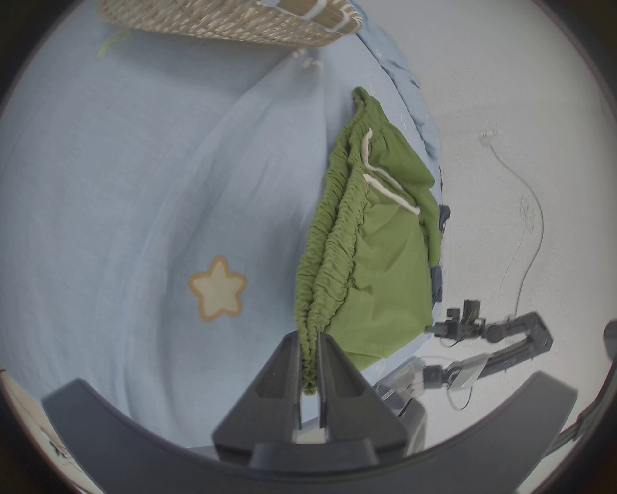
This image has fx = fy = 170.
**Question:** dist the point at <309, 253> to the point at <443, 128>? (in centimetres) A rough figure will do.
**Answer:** 182 cm.

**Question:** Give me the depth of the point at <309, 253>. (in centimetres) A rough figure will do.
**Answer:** 11 cm.

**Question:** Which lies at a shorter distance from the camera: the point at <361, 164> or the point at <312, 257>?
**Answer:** The point at <312, 257>.

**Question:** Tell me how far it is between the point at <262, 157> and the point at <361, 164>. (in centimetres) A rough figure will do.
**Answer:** 11 cm.

